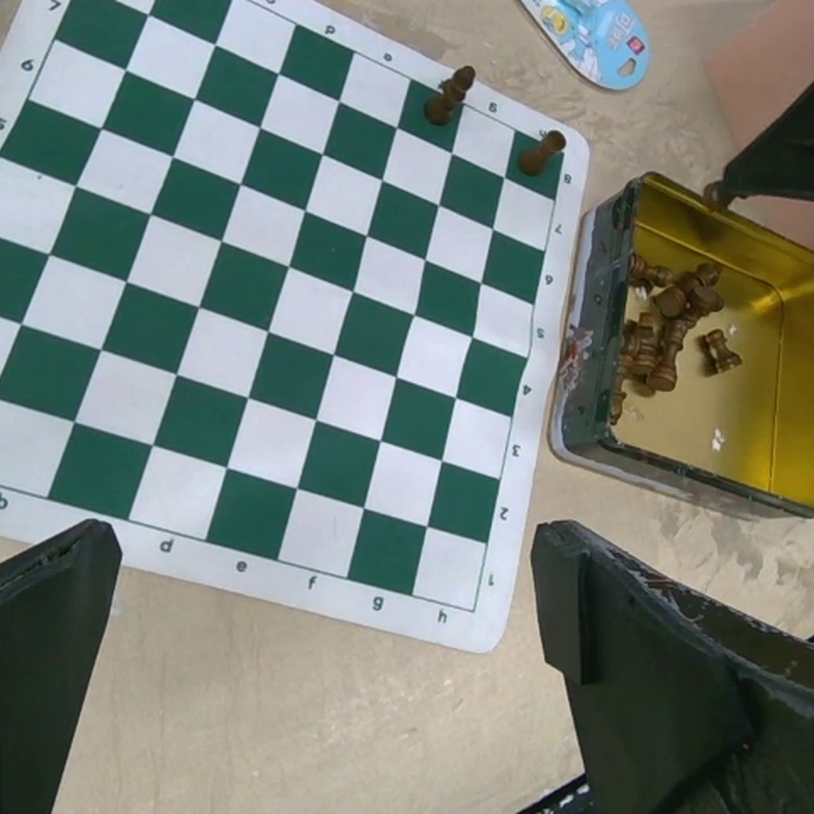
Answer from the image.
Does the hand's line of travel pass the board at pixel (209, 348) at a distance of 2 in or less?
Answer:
no
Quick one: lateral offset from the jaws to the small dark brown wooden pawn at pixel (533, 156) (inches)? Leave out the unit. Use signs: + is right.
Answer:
+4.2
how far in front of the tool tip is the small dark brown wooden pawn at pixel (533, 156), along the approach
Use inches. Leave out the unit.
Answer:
13.2
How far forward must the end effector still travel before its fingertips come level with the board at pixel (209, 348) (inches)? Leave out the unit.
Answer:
7.5
